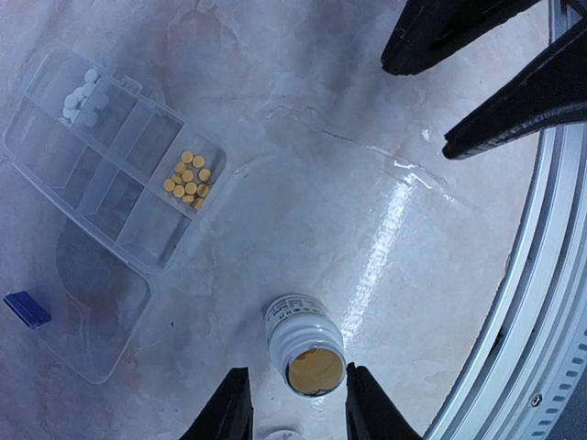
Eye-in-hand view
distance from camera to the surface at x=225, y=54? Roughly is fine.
143 mm.

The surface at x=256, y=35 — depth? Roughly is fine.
I'd estimate 143 mm.

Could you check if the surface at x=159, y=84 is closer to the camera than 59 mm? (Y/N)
N.

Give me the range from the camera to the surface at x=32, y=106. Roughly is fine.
Its depth is about 137 mm.

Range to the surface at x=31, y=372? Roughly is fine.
About 144 mm from the camera.

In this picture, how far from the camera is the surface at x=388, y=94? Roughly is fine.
Depth: 148 mm.

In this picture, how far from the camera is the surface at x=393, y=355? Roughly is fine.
155 mm from the camera.

